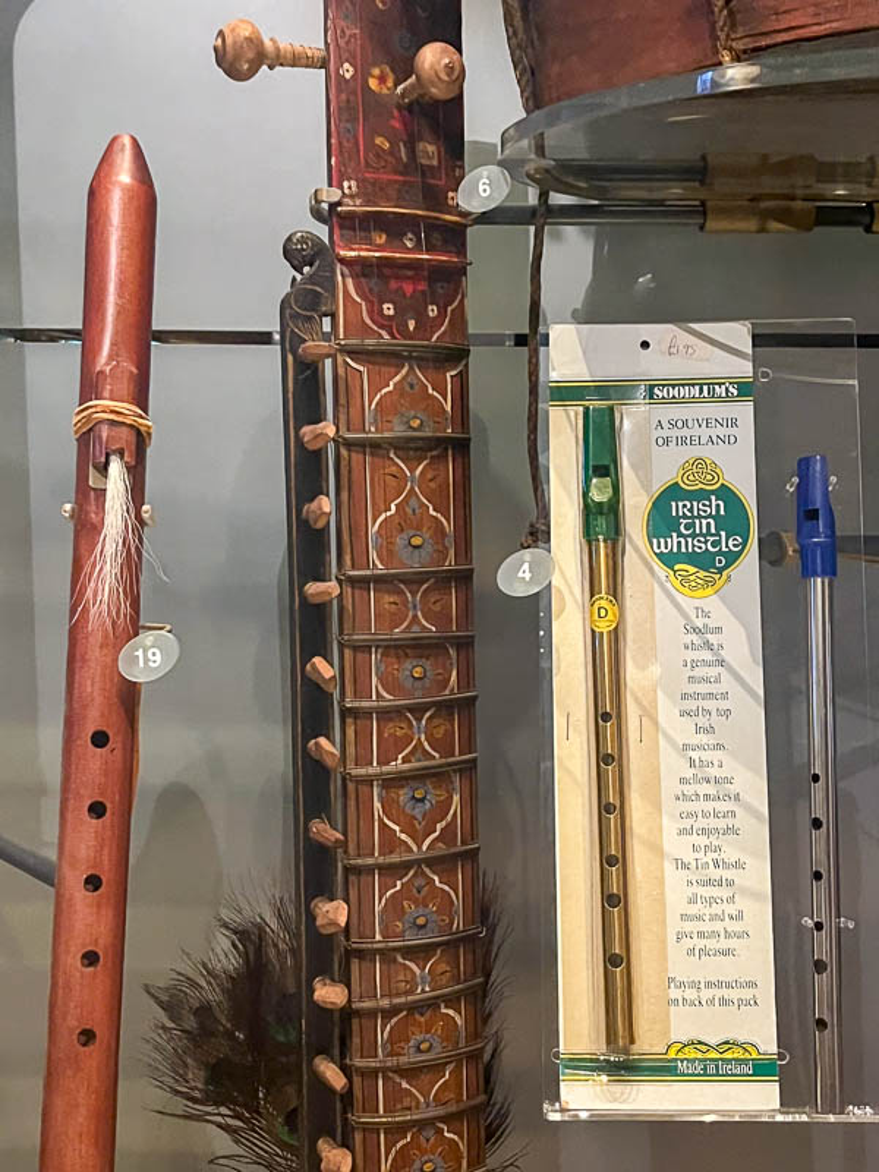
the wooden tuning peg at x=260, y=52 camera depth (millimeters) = 1084
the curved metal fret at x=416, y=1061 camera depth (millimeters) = 1106
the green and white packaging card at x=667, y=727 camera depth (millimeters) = 1104
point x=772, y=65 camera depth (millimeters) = 993
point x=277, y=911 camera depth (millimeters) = 1253
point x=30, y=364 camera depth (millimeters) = 1263
